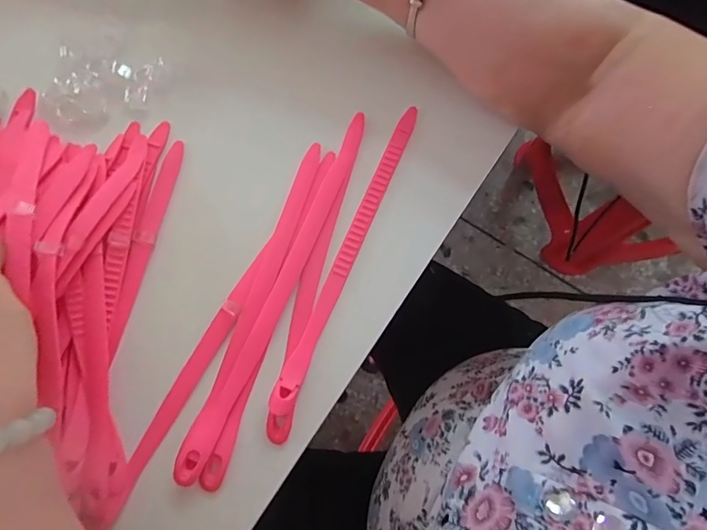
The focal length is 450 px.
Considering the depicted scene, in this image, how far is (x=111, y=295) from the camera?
28.6cm

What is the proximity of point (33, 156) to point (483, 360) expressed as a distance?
0.373 metres

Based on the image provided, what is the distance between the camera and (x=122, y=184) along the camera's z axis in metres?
0.296

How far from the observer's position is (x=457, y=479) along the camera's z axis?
245 mm

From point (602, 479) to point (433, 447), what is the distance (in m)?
0.136

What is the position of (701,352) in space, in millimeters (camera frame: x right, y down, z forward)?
(151, 38, 195)

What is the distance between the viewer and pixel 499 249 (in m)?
1.127

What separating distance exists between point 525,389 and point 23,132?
0.366 m

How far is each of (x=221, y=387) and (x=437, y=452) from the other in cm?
15.6

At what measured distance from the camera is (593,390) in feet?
0.712

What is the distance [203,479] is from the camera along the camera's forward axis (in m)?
0.263

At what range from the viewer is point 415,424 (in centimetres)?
36.5

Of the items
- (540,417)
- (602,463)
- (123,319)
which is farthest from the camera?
(123,319)

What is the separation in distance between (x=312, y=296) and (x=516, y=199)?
972 millimetres

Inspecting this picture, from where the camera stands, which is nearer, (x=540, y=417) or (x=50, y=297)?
(x=540, y=417)

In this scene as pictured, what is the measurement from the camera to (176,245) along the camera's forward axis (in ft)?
1.071

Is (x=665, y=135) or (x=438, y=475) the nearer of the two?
(x=665, y=135)

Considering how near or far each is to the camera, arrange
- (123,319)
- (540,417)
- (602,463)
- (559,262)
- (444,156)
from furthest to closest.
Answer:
(559,262), (444,156), (123,319), (540,417), (602,463)

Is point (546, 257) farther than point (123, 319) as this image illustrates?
Yes

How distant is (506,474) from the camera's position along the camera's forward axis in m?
0.223

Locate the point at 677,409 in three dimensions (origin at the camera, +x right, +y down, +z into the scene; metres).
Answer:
(0.144, 0.065, 0.200)

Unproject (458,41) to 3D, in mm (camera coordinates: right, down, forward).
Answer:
(67, -142, 287)

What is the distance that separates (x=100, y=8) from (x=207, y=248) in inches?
8.00
